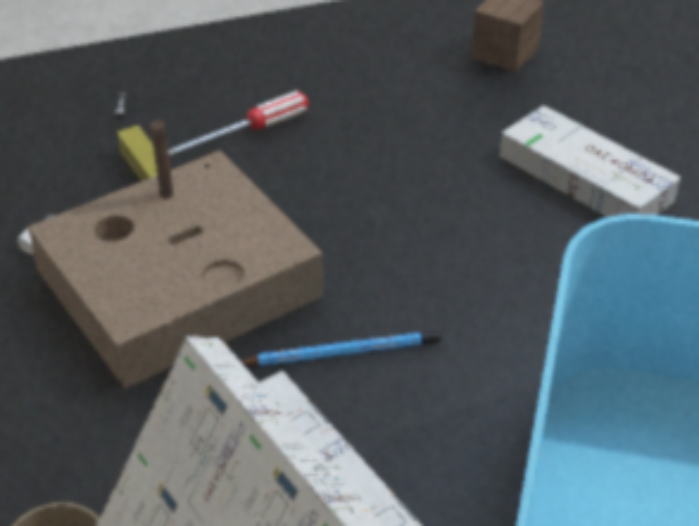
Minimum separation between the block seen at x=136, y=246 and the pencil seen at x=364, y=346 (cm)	2.5
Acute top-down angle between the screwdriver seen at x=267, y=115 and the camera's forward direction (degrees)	56
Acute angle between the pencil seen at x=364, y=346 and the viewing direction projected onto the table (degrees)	80
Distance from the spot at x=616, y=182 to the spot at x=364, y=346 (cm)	23.8
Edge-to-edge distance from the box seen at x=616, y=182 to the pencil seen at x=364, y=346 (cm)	17.9
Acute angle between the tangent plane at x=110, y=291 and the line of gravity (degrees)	90
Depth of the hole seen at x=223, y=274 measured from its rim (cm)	0.5
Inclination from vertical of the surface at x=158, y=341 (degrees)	1
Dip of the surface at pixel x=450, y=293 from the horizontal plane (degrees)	0
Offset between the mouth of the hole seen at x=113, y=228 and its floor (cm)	1.9
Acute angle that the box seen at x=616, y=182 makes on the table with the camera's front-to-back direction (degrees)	44
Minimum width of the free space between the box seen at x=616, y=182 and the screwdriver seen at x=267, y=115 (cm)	16.2
